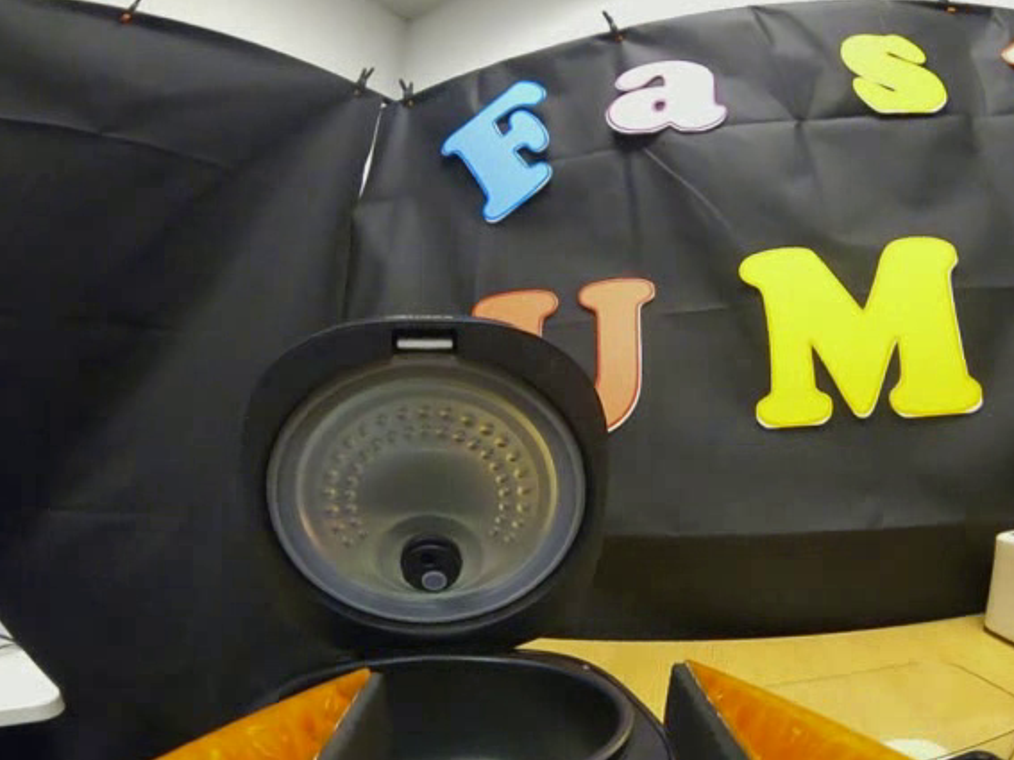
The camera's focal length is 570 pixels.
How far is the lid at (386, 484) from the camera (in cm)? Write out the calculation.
Actual size: about 20.5 cm
Edge pixels: (249, 488), (603, 479)
Size in pixels = sqrt((603 - 249)^2 + (488 - 479)^2) = 354 px
Depth = focal length * actual size / size in pixels = 570 * 20.5 / 354 = 33.0 cm
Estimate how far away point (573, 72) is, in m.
0.89
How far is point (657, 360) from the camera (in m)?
0.82
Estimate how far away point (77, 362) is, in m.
0.61
